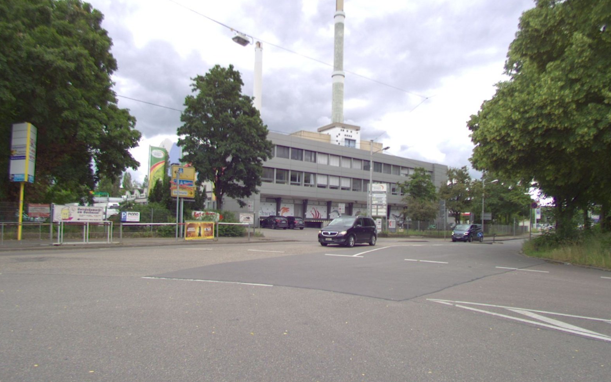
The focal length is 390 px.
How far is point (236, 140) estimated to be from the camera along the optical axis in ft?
82.4

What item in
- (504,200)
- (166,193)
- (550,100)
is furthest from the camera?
(504,200)

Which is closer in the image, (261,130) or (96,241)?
(96,241)

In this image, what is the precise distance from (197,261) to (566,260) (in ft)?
49.4

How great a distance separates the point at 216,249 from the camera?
15985 millimetres

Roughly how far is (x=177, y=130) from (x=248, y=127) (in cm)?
481

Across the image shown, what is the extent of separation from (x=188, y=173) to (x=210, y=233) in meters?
4.68

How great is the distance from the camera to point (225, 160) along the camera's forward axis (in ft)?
92.5

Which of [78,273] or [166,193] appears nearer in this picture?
[78,273]

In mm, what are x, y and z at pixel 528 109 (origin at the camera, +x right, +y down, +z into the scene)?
(8664, -3046, 15429)

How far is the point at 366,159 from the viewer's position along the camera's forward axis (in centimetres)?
6378

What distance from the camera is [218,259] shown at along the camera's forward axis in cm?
1229

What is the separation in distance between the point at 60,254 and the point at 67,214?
7.80 m

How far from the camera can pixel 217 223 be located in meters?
20.7

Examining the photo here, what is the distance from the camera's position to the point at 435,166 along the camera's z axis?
7593 centimetres

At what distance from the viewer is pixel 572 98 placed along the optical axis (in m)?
14.2

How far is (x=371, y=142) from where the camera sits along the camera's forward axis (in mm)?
37899

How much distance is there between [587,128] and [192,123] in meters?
21.7

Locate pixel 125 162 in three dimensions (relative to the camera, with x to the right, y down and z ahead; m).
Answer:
(-9.61, -1.50, 20.64)

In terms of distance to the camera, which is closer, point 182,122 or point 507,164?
point 507,164

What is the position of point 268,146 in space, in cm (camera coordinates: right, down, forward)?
(-270, -313, 2826)

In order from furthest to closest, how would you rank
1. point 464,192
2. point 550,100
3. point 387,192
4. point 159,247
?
1. point 464,192
2. point 387,192
3. point 159,247
4. point 550,100

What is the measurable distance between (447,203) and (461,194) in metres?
2.15
